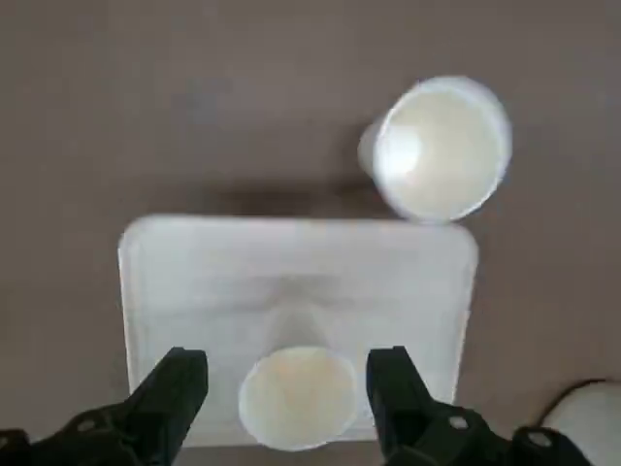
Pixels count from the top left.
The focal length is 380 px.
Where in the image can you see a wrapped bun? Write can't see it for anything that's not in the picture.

can't see it

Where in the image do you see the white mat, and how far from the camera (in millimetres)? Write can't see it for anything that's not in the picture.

(194, 312), 322 mm

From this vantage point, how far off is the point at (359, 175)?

Close to 310 mm.

